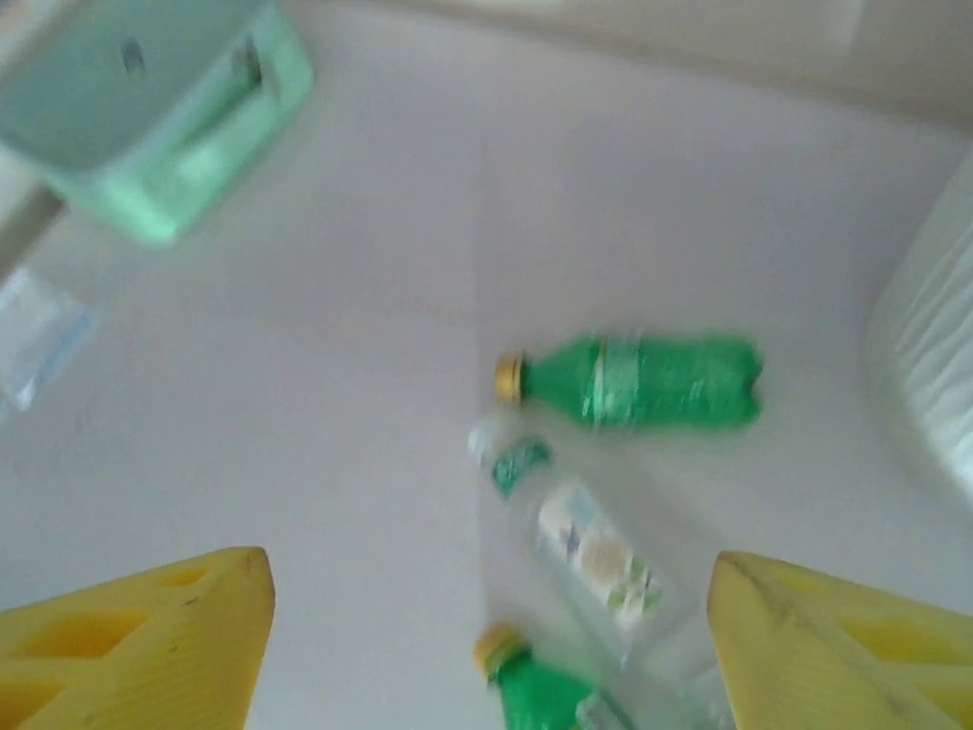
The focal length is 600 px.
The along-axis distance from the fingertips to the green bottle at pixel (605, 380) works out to 9.5 inches.
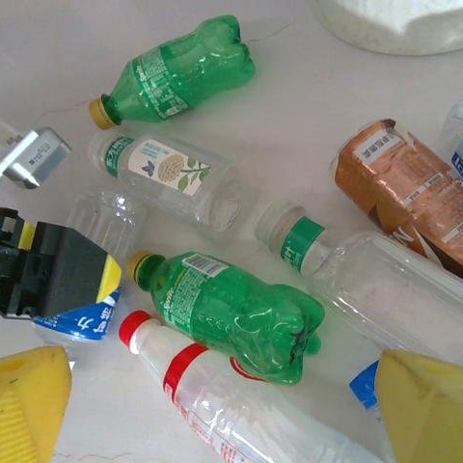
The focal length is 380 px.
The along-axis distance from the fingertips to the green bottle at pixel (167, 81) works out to 11.2 inches.
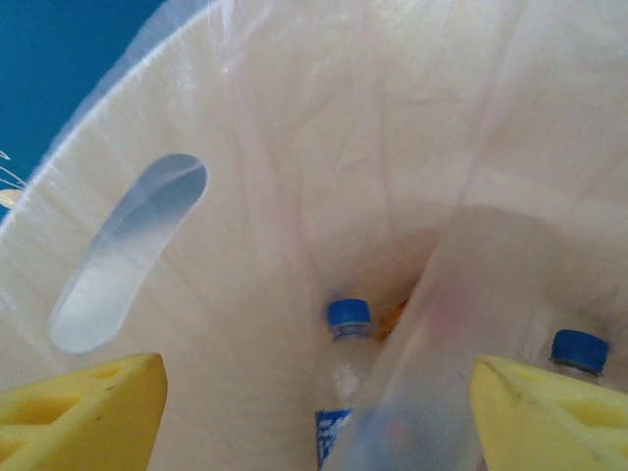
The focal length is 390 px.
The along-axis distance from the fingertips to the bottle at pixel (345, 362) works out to 4.8 inches.
